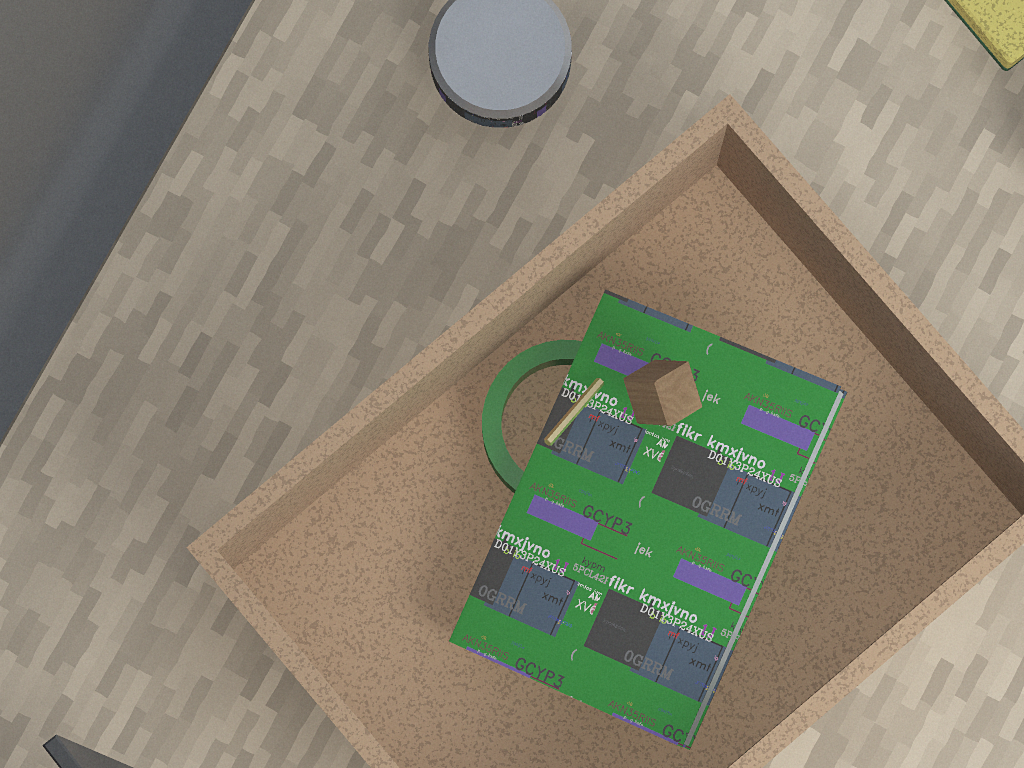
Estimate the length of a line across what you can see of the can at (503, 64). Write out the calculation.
Physical size ≈ 8.3 cm
Opposite edges: (430, 64), (570, 64)
Size in the image = 570 − 430 = 140 px
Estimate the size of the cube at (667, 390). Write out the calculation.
Physical size ≈ 3.7 cm
Opposite edges: (631, 402), (694, 382)
Size in the image = √((694 − 631)² + (402 − 382)²) = 66 px
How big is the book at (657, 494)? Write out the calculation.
Physical size ≈ 22.3 cm
Opposite edges: (569, 695), (726, 339)
Size in the image = √((726 − 569)² + (695 − 339)²) = 389 px
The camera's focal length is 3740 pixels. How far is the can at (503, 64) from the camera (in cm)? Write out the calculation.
Depth = focal length × physical size ÷ size in the image = 3740 × 8.3 ÷ 140 = 221.7 cm
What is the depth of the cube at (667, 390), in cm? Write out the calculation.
Depth = focal length × physical size ÷ size in the image = 3740 × 3.7 ÷ 66 = 209.7 cm
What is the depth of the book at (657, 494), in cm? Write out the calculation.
Depth = focal length × physical size ÷ size in the image = 3740 × 22.3 ÷ 389 = 214.4 cm
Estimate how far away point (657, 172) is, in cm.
211.5
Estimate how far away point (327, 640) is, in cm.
219.4
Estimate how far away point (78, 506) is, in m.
2.21
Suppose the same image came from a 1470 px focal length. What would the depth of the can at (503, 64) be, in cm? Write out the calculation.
Depth = focal length × physical size ÷ size in the image = 1470 × 8.3 ÷ 140 = 87.2 cm
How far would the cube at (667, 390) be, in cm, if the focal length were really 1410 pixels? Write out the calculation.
Depth = focal length × physical size ÷ size in the image = 1410 × 3.7 ÷ 66 = 79.0 cm
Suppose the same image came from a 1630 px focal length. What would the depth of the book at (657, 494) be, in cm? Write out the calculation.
Depth = focal length × physical size ÷ size in the image = 1630 × 22.3 ÷ 389 = 93.4 cm
